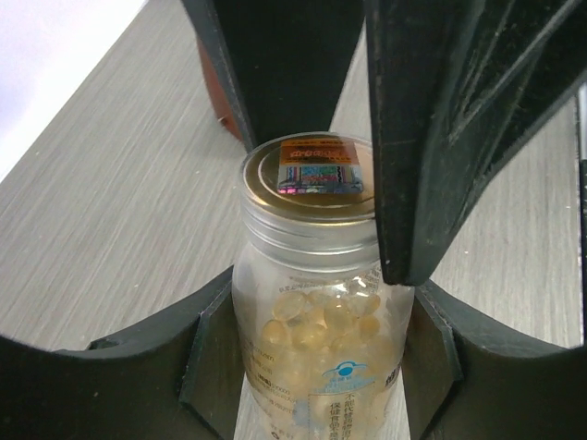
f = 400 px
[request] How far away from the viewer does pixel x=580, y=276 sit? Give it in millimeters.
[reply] ~355 millimeters
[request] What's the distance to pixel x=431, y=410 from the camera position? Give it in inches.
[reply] ~3.5 inches
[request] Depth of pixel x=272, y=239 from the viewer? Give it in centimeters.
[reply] ~9.0 centimeters
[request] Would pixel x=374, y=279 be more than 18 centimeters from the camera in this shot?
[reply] no
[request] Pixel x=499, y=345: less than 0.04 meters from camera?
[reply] no
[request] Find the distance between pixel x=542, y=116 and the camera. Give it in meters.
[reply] ~0.075 meters
